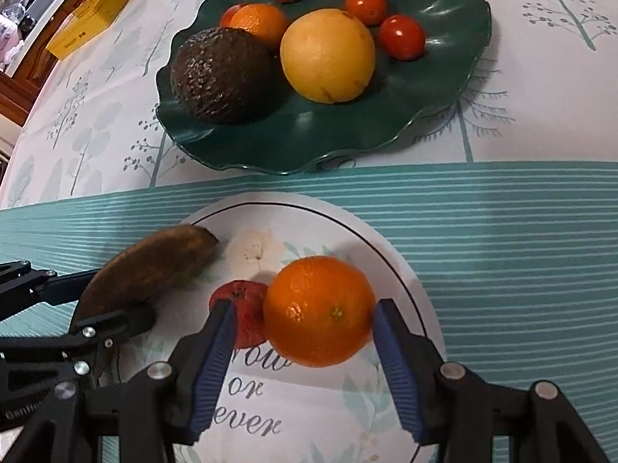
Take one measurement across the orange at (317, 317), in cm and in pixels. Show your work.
True size: about 4.4 cm
Edges: (310, 367), (326, 256)
Apparent size = sqrt((326 - 310)^2 + (367 - 256)^2) = 112 px
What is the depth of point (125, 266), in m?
0.167
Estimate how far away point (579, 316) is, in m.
0.109
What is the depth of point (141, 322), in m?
0.172
